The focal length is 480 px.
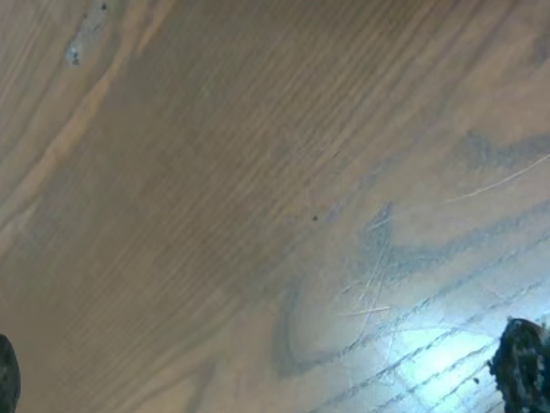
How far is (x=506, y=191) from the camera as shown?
24.6 centimetres

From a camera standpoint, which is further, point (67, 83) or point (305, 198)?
point (67, 83)

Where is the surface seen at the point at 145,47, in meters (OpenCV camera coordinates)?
(-0.086, -0.104, 0.308)

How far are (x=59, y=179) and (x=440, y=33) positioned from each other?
27.8cm

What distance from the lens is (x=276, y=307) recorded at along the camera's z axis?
0.304 meters

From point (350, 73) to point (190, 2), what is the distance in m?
0.110

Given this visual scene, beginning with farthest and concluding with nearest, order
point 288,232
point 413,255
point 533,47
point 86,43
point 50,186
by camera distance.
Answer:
1. point 50,186
2. point 86,43
3. point 288,232
4. point 413,255
5. point 533,47

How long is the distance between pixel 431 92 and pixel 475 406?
172mm

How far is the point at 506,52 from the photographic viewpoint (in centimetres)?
23.6

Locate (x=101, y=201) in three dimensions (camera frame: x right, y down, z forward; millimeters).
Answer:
(-127, -4, 342)

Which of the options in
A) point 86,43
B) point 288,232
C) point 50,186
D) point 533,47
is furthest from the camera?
point 50,186

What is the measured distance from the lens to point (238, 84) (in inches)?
11.38

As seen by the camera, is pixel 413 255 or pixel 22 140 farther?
pixel 22 140

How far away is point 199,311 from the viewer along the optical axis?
1.069ft

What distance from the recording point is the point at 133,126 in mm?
321

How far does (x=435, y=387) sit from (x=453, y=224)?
0.307ft

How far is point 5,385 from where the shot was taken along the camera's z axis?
9.1cm

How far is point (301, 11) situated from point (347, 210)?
4.52 inches

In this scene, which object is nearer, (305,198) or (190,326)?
(305,198)

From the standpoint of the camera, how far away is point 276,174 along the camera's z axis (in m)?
0.289

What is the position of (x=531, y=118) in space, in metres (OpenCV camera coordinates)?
(0.123, -0.042, 0.237)

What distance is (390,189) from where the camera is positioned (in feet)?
0.875

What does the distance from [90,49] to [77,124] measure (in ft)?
0.178
